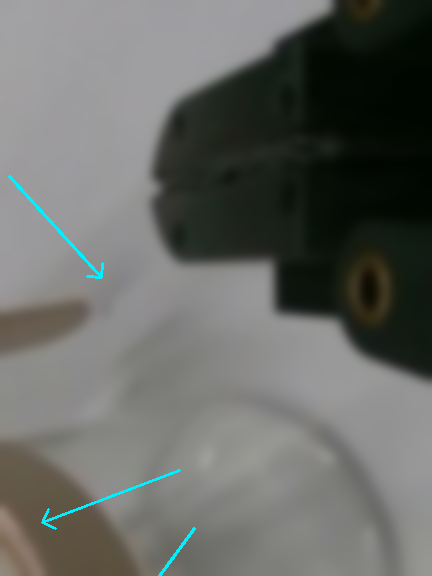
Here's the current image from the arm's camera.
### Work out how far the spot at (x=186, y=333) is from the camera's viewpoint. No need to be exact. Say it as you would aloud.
nine inches

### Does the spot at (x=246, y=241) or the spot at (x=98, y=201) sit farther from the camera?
the spot at (x=98, y=201)

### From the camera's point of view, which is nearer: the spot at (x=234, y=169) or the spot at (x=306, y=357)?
the spot at (x=234, y=169)

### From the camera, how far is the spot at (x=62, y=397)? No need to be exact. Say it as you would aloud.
ten inches

